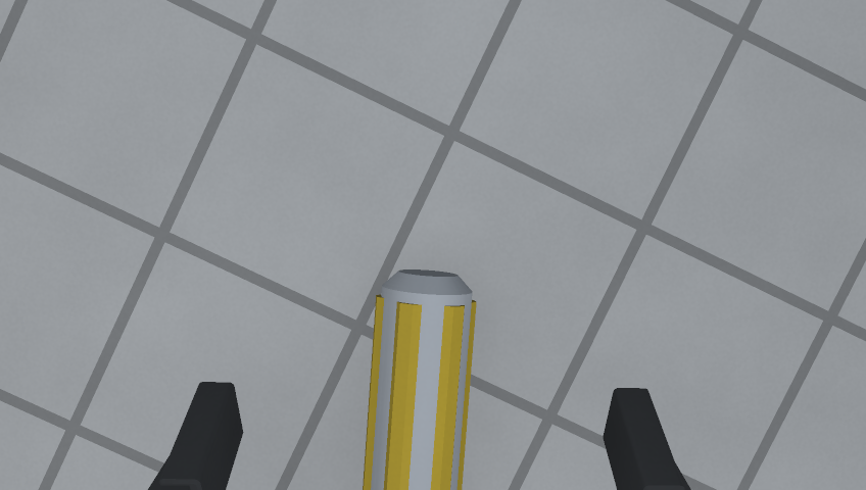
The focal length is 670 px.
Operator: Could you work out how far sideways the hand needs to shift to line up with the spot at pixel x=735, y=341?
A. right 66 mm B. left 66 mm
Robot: A. right 66 mm
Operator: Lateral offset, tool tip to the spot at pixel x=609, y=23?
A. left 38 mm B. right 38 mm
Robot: B. right 38 mm
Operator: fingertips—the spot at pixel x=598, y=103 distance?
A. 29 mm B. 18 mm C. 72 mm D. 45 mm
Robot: C. 72 mm
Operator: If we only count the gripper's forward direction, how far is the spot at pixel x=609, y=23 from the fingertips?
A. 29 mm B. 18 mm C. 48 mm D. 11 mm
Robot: C. 48 mm
